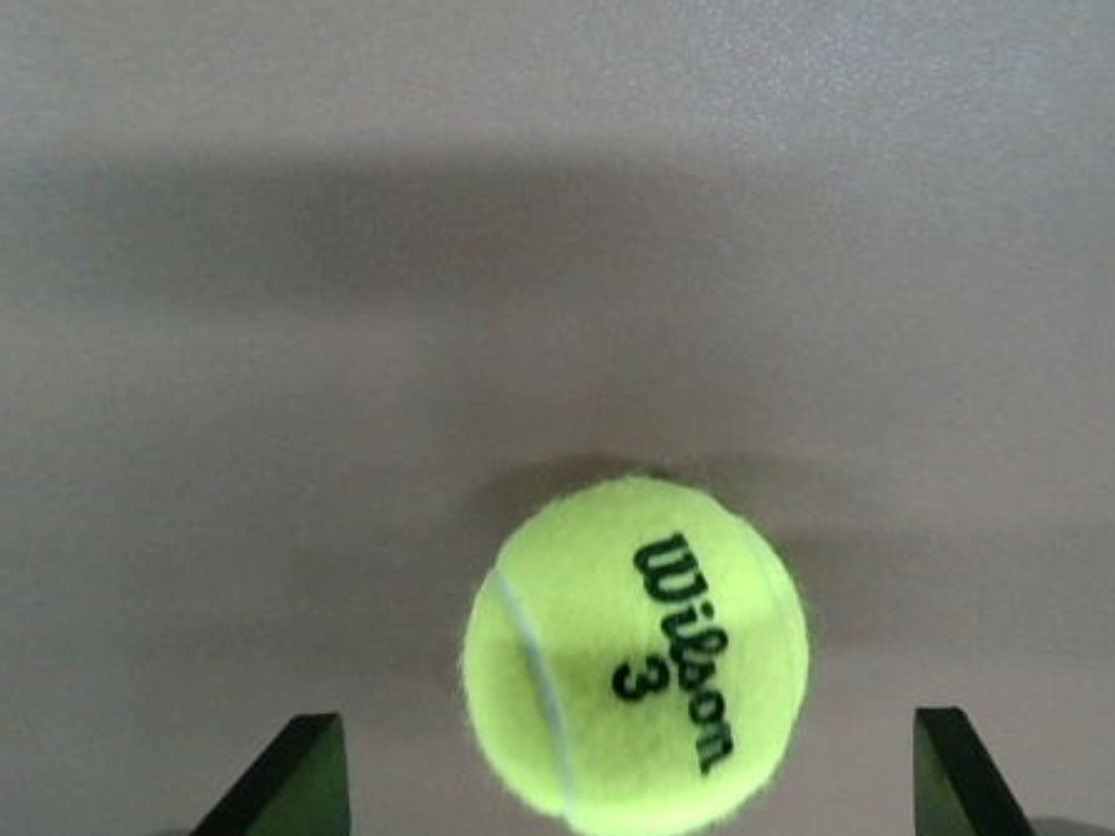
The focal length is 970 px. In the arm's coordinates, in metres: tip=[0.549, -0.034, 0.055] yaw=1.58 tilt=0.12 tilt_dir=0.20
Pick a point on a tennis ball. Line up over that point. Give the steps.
Tennis ball: pixel (634, 650)
Going straight down, the gripper lands at: (630, 724)
Gap right in the image ≈ 0.001 m
Gap up in the image ≈ 0.011 m
Image right, in the arm's axes = (cos(yaw), sin(yaw)) = (cos(1.58), sin(1.58)) = (-0.009, 1.000)
Image up, in the arm's axes = (-sin(yaw), cos(yaw)) = (-1.000, -0.009)
Move = gap right * image right + gap up * image up = 0.001 * (-0.009, 1.000) + 0.011 * (-1.000, -0.009) = (-0.011, 0.001) m
New position = tip + move = (0.549, -0.034) + (-0.011, 0.001) = (0.538, -0.033) m
Distance to move = sqrt((-0.011)^2 + 0.001^2) = 0.011 m
Lined up before the move (within 0.02 m)? 0.011 < 0.02, so yes
